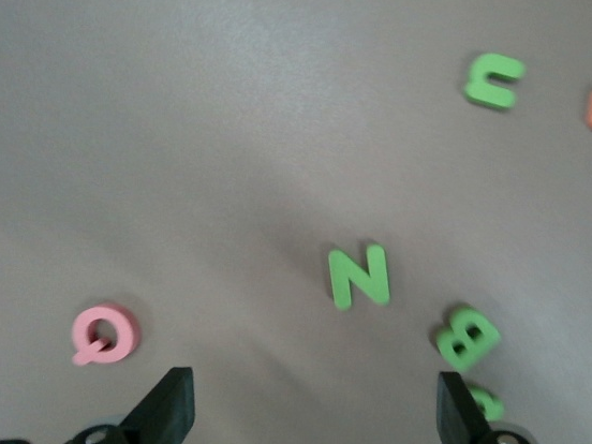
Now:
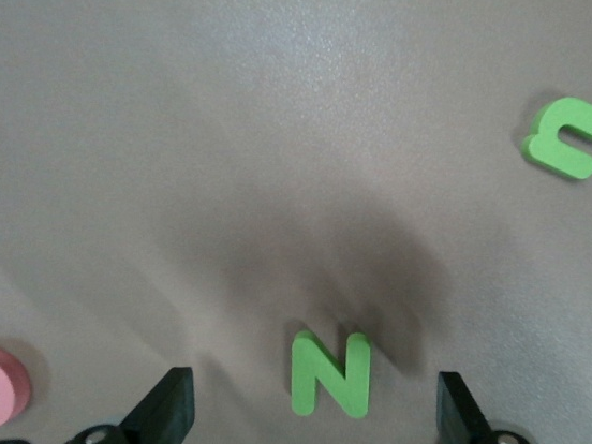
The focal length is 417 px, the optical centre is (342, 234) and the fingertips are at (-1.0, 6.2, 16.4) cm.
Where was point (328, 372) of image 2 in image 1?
[357, 272]
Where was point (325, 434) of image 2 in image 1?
[363, 321]
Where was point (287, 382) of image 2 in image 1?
[329, 288]
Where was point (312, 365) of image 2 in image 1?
[345, 269]
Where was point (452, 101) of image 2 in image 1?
[410, 68]
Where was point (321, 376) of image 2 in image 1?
[352, 277]
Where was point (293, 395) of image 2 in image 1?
[334, 295]
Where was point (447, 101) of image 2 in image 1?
[407, 69]
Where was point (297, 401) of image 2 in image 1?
[338, 298]
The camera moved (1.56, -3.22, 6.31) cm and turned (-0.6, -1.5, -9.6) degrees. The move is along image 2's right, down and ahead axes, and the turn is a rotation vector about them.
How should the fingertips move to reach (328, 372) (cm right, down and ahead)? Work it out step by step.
Same point in image 1: (357, 272)
Lens distortion: small
With the camera's turn undone = (357, 272) rotated by (0.6, 1.5, 9.6) degrees = (362, 271)
Parallax in y = 271 - 372 = -101 px
Pixels from centre = 271 - 234 = 37 px
Depth = (focal length * move down - pixels from centre * move ahead) / parallax = (417 * (-3.22) - 37 * 6.31) / (-101) = (-1342.74 - 233.47) / (-101) = -1576.21 / (-101) = 15.6 cm
Right of the camera = (x - centre x) * depth / focal length = (328 - 342) * 15.6 / 417 = -0.5 cm
Down from the camera = (y - centre y) * depth / focal length = (372 - 234) * 15.6 / 417 = 5.2 cm
From the fingertips = (right, down, depth) - fingertips = (-0.5, 5.2, 15.6) - (-1.0, 6.2, 16.4) = (0.5, -1.0, -0.8) cm
Is that point where the fingertips would close? maybe
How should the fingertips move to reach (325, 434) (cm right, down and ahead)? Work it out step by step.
Same point in image 1: (363, 321)
Lens distortion: small
With the camera's turn undone = (363, 321) rotated by (0.6, 1.5, 9.6) degrees = (359, 320)
Parallax in y = 320 - 434 = -114 px
Pixels from centre = 320 - 234 = 86 px
Depth = (focal length * move down - pixels from centre * move ahead) / parallax = (417 * (-3.22) - 86 * 6.31) / (-114) = (-1342.74 - 542.66) / (-114) = -1885.4 / (-114) = 16.5 cm
Right of the camera = (x - centre x) * depth / focal length = (325 - 342) * 16.5 / 417 = -0.7 cm
Down from the camera = (y - centre y) * depth / focal length = (434 - 234) * 16.5 / 417 = 7.9 cm
From the fingertips = (right, down, depth) - fingertips = (-0.7, 7.9, 16.5) - (-1.0, 6.2, 16.4) = (0.3, 1.7, 0.1) cm
Is that point where the fingertips would close? maybe
